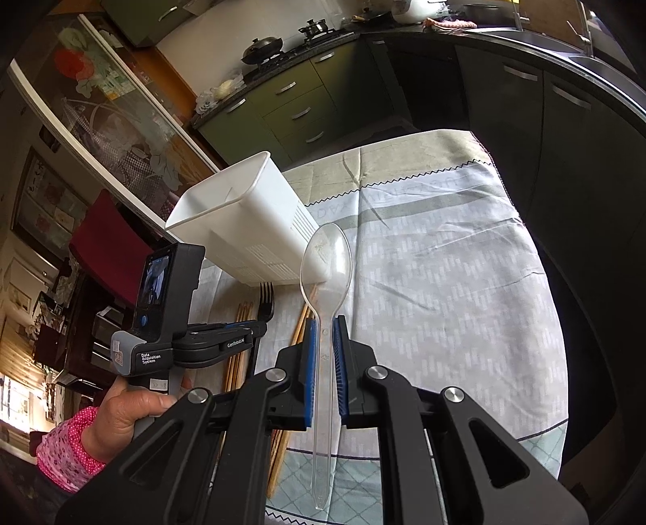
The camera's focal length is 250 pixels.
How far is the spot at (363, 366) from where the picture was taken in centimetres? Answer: 8.5
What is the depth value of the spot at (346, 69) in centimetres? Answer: 125.3
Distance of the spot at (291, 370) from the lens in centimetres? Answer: 8.5
